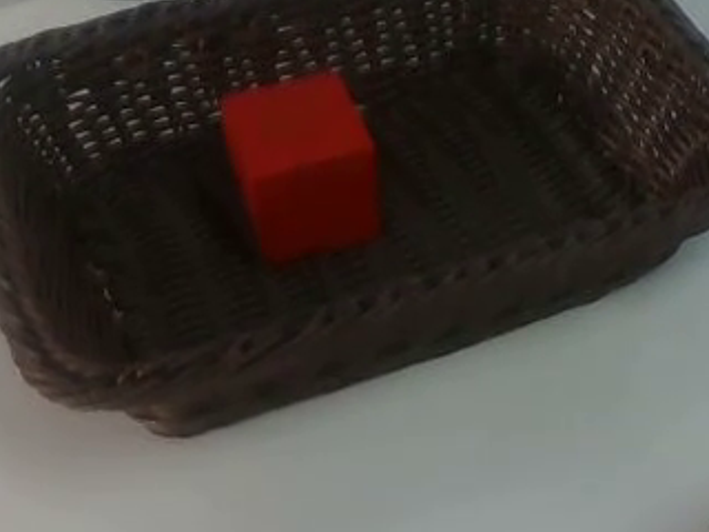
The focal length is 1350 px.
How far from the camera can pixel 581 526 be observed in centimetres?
48.2

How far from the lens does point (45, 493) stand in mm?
504

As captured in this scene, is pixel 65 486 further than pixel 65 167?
No

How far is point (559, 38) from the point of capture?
2.008ft

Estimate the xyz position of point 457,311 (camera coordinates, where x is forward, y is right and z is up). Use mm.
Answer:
(494, 38, -17)

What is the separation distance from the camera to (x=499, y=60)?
2.043 feet

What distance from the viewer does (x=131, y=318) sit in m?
0.536

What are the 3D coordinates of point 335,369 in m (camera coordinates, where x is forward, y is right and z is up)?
(0.504, -0.007, -0.038)

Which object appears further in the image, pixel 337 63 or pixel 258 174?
pixel 337 63

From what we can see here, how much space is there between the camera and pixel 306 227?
1.753ft

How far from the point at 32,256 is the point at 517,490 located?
195 mm

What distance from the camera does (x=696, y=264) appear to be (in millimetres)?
560

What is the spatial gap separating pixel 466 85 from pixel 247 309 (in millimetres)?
158

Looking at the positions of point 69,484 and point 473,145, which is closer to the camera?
point 69,484

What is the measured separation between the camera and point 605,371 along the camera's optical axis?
526 millimetres

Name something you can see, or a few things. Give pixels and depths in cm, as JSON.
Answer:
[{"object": "red cube", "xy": [302, 167], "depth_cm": 51.2}]

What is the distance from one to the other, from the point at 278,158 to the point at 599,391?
0.152 meters

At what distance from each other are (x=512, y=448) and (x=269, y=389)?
3.70 inches
